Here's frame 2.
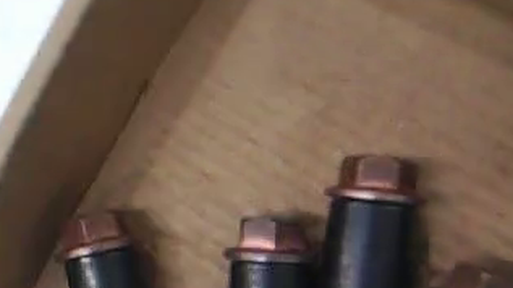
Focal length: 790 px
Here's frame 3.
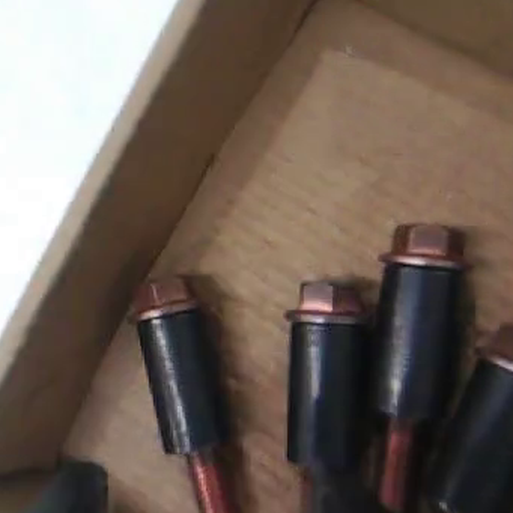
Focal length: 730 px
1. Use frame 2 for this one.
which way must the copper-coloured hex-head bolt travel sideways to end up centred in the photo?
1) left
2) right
1
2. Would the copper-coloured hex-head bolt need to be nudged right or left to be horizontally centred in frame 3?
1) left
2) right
1
